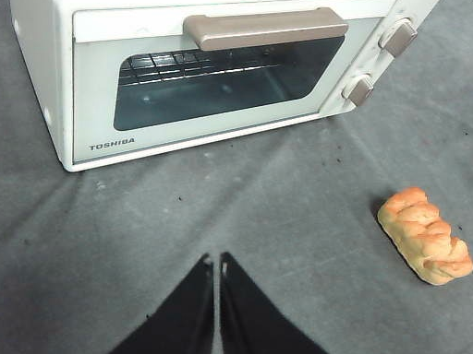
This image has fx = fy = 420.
Q: To aim at the handle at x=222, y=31, where should the TCP go, across and up or down? No need to be exact.
A: right 0.00 m, up 0.06 m
Q: what's the forward distance to the bread from the fingertips along the approach axis
No need to be exact.
A: 0.24 m
Q: Is the target, the bread, left or right of where the fingers are?
A: right
Q: remaining TCP advance to the handle? No need to be exact.
A: 0.18 m
Q: vertical offset, wrist-cam image, gripper line to the bread
No need to be exact.
A: down 0.16 m
